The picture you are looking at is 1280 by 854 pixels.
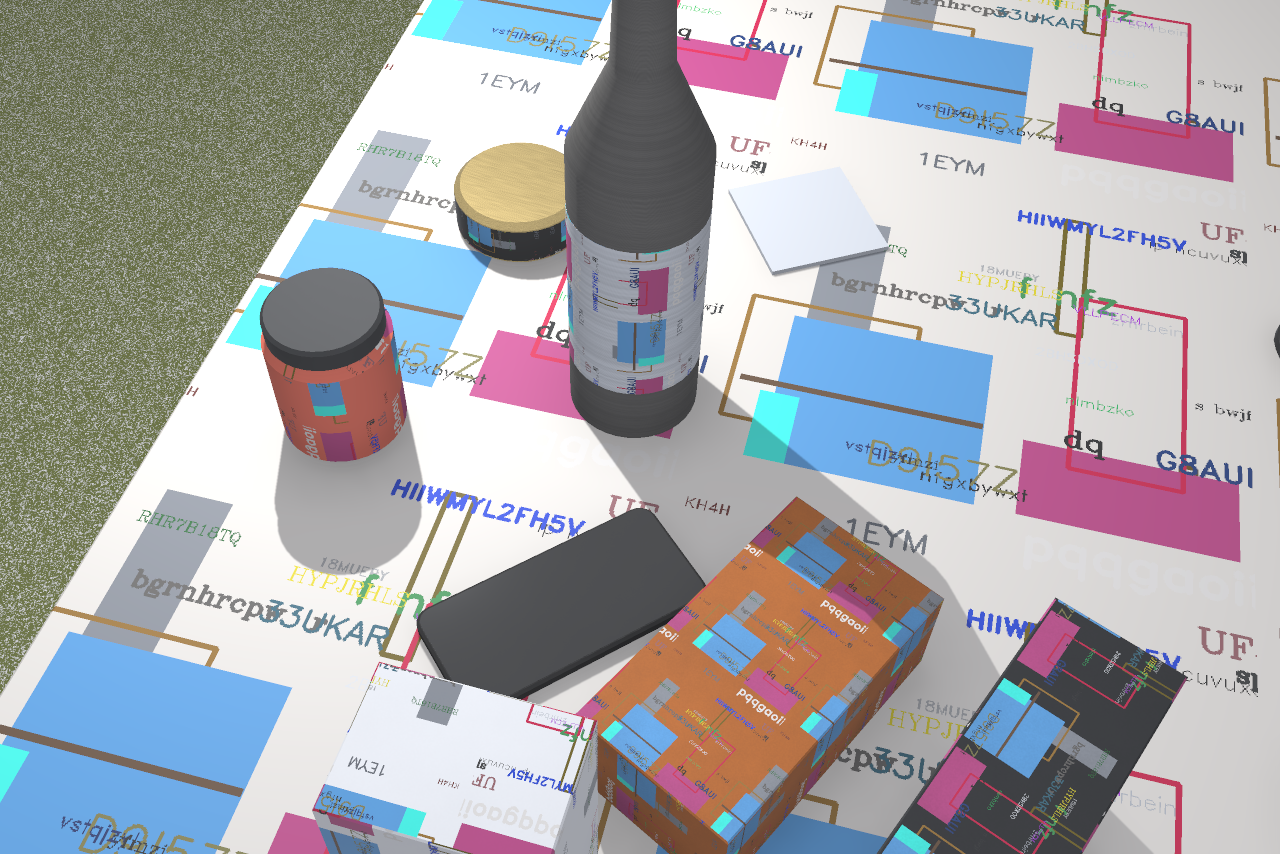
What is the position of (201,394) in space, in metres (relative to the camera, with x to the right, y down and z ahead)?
(-0.261, -0.019, 0.820)

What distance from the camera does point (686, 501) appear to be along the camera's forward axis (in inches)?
30.66

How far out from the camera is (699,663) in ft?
2.110

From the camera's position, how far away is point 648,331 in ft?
2.411

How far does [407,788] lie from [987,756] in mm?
216

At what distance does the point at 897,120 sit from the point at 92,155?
1514 mm

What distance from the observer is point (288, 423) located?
77.3 centimetres

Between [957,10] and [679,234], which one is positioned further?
[957,10]

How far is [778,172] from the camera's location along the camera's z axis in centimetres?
95.4

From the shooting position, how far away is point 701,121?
0.667 metres

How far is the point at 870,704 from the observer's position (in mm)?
672

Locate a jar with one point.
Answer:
(333, 364)

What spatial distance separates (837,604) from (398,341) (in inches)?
13.22

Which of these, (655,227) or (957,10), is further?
(957,10)

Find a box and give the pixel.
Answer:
[758,685]

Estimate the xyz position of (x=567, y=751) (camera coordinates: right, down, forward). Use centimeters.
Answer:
(-2.7, 12.0, 51.0)

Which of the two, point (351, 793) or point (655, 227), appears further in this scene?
point (655, 227)

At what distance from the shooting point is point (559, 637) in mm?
713

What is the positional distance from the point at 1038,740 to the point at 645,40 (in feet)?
1.119
